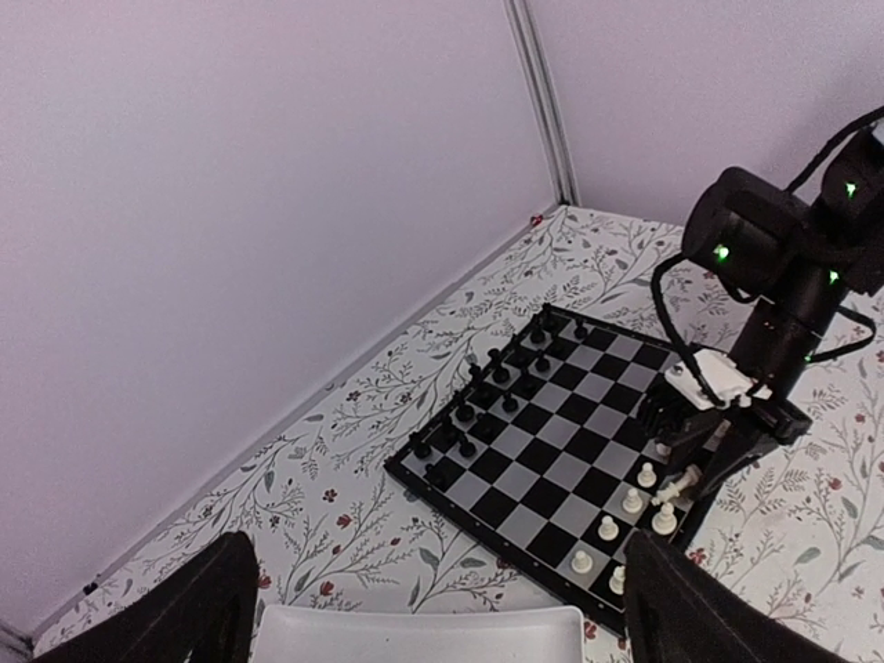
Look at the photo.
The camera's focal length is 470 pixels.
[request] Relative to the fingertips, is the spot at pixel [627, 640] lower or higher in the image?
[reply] lower
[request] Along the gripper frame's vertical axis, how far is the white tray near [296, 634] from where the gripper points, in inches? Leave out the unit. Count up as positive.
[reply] -12.2
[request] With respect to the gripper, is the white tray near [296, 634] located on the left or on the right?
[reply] left
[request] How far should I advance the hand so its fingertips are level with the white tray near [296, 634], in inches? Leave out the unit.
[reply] 5.1
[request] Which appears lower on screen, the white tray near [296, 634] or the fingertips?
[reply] the white tray near [296, 634]
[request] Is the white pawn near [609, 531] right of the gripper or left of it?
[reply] right
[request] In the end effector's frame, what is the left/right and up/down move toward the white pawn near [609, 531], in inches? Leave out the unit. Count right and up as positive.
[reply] [5.2, -7.8]
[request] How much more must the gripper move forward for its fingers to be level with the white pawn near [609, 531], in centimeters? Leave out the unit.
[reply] 16.4
